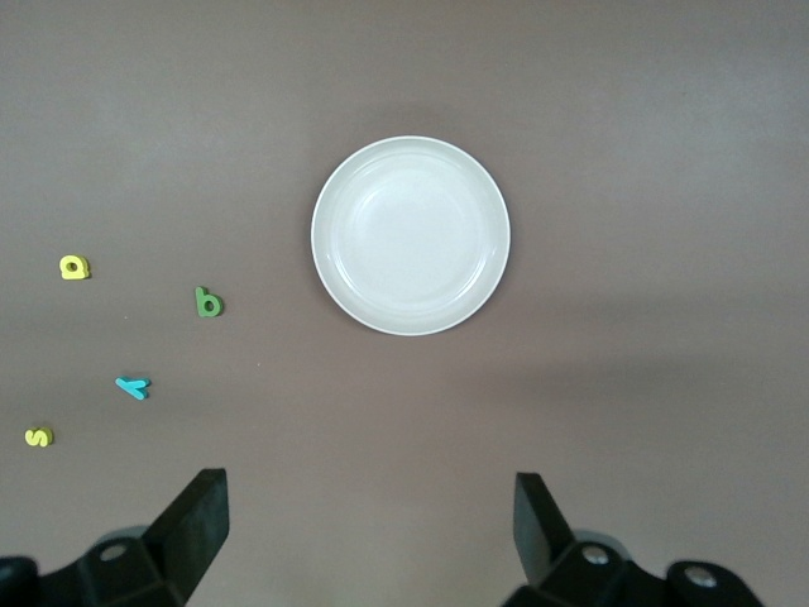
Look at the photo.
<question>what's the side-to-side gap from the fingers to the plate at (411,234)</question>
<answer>Right 0.7 inches.</answer>
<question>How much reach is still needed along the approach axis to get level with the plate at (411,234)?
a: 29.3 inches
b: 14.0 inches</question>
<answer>b</answer>
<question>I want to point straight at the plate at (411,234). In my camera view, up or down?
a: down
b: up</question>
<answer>b</answer>
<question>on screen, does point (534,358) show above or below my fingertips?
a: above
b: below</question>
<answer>a</answer>
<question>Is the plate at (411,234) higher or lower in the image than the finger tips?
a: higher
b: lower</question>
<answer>a</answer>
